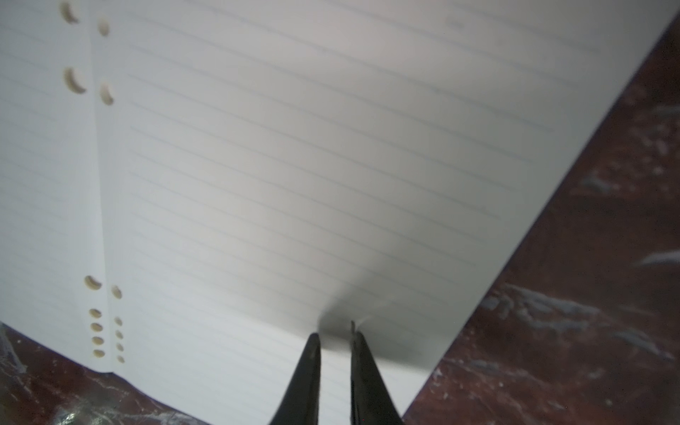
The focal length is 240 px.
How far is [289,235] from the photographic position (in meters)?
0.089

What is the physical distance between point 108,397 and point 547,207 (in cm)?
25.4

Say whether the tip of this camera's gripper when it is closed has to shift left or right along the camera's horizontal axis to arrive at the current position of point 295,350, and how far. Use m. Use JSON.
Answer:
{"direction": "left", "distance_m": 0.018}

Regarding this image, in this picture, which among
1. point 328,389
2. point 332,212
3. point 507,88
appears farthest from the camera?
point 328,389

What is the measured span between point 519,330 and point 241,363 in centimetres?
11.9

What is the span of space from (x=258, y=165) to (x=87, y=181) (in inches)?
2.92

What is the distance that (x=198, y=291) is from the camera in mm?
105

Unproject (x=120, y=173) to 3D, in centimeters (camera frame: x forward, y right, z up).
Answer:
(9.1, -8.1, 1.3)

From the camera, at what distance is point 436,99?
0.217 feet

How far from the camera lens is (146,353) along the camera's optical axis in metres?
0.128

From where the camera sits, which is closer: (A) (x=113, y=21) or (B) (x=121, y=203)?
(A) (x=113, y=21)

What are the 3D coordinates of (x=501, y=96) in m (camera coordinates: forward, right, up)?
(0.063, 0.044, 0.028)

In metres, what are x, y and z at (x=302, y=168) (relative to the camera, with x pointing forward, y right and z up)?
(0.079, -0.011, 0.013)

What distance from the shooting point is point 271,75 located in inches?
2.79

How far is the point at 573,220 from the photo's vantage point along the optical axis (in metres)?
0.069

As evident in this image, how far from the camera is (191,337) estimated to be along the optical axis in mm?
115

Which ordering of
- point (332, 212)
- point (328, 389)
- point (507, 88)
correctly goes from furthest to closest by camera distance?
point (328, 389) → point (332, 212) → point (507, 88)

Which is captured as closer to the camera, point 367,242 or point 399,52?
point 399,52

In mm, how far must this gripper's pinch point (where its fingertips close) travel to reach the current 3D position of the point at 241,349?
49

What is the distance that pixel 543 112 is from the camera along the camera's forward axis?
0.063 meters

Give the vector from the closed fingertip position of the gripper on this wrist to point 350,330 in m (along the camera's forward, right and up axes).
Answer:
(0.003, 0.006, 0.004)

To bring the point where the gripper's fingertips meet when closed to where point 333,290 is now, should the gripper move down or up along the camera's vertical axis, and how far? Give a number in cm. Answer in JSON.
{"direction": "up", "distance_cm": 2.1}

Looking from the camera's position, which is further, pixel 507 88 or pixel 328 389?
pixel 328 389

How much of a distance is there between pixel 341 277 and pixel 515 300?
59 mm

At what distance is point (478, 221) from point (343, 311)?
0.191 ft

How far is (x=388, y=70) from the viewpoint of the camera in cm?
6.6
